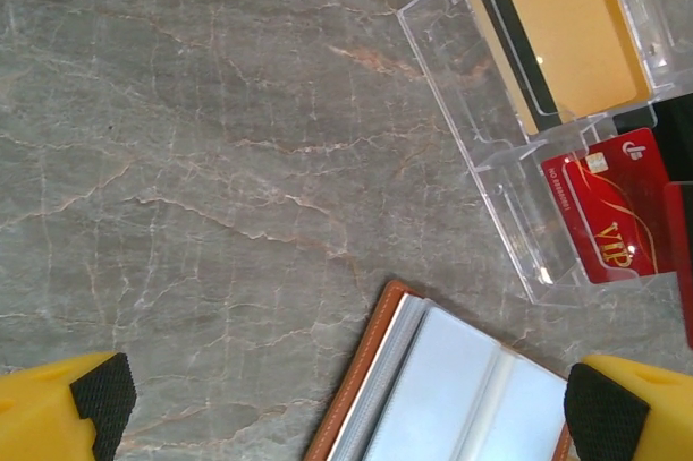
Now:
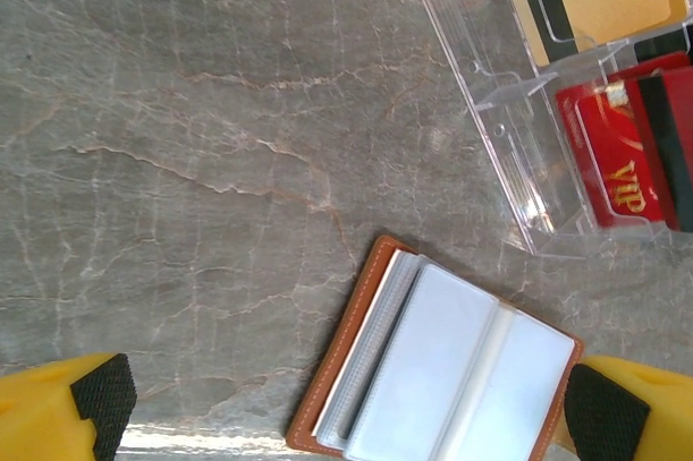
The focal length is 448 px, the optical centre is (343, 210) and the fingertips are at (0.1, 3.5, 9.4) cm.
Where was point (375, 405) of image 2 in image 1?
[384, 438]
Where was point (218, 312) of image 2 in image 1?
[246, 343]
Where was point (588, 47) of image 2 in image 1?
[569, 119]
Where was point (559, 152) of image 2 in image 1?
[553, 209]
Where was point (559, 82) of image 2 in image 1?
[548, 148]
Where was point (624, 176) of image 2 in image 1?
[609, 234]
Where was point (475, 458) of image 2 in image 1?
out of view
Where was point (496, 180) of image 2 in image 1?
[496, 234]
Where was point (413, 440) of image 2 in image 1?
out of view
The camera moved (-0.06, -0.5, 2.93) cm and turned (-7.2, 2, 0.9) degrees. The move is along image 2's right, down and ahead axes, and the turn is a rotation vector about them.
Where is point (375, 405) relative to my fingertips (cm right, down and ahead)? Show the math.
In image 1: (384, 438)
Lens distortion: small
Corrected for the turn = (384, 438) rotated by (7.2, -2, -0.9) degrees = (369, 370)
Disparity in y = 370 - 405 = -35 px
Pixels from centre = 370 - 210 = 160 px
Depth = (focal length * move down - pixels from centre * move ahead) / disparity = (448 * (-0.5) - 160 * 2.93) / (-35) = (-224 - 468.8) / (-35) = -692.8 / (-35) = 19.8 cm
Right of the camera = (x - centre x) * depth / focal length = (375 - 343) * 19.8 / 448 = 1.4 cm
Down from the camera = (y - centre y) * depth / focal length = (405 - 210) * 19.8 / 448 = 8.6 cm
From the fingertips = (right, down, depth) - fingertips = (1.4, 8.6, 19.8) - (0.1, 3.5, 9.4) = (1.3, 5.1, 10.4) cm
Between the fingers? no
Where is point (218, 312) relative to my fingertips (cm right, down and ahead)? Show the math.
In image 1: (246, 343)
Lens distortion: small
Corrected for the turn = (246, 343) rotated by (7.2, -2, -0.9) degrees = (234, 286)
Disparity in y = 286 - 312 = -26 px
Pixels from centre = 286 - 210 = 76 px
Depth = (focal length * move down - pixels from centre * move ahead) / disparity = (448 * (-0.5) - 76 * 2.93) / (-26) = (-224 - 222.68) / (-26) = -446.68 / (-26) = 17.2 cm
Right of the camera = (x - centre x) * depth / focal length = (218 - 343) * 17.2 / 448 = -4.8 cm
Down from the camera = (y - centre y) * depth / focal length = (312 - 210) * 17.2 / 448 = 3.9 cm
From the fingertips = (right, down, depth) - fingertips = (-4.8, 3.9, 17.2) - (0.1, 3.5, 9.4) = (-4.9, 0.4, 7.8) cm
Between the fingers? no
